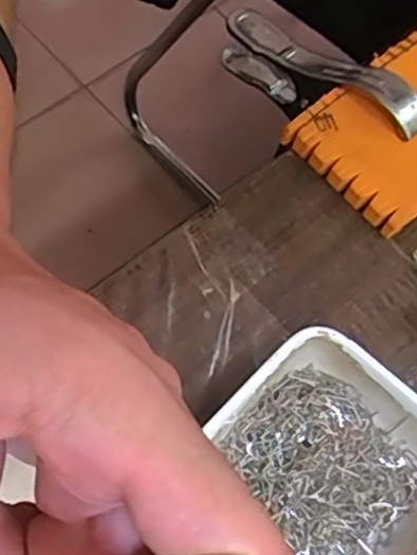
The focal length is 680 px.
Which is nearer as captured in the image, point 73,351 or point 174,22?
point 73,351

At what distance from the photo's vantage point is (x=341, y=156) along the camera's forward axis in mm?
313

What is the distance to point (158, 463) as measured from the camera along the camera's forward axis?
10.3 centimetres

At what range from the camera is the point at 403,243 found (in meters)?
0.31

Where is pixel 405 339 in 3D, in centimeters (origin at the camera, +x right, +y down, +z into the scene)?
(8.1, 2.6, 28.8)

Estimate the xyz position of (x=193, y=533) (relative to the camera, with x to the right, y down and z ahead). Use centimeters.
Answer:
(-0.2, 3.9, 10.1)

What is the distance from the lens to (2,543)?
12.6 cm

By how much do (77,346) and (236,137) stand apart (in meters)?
1.06

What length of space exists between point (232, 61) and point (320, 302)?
167mm

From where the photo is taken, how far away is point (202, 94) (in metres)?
1.17

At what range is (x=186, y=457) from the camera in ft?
0.34

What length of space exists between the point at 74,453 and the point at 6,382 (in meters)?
0.01

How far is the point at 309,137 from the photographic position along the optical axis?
0.32 metres

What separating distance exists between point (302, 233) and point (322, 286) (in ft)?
0.09

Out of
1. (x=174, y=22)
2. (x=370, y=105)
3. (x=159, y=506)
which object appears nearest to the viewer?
(x=159, y=506)

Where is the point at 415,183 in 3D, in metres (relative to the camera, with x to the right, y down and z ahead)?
(0.089, -0.040, 0.307)

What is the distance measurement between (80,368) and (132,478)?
0.02m

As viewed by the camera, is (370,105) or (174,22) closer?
(370,105)

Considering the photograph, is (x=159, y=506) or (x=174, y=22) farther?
(x=174, y=22)

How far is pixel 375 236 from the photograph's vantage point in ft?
1.01

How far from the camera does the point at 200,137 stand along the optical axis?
118.6 cm

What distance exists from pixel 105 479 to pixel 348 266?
208mm

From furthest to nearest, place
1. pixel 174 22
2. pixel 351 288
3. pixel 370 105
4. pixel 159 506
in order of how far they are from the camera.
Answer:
pixel 174 22
pixel 370 105
pixel 351 288
pixel 159 506
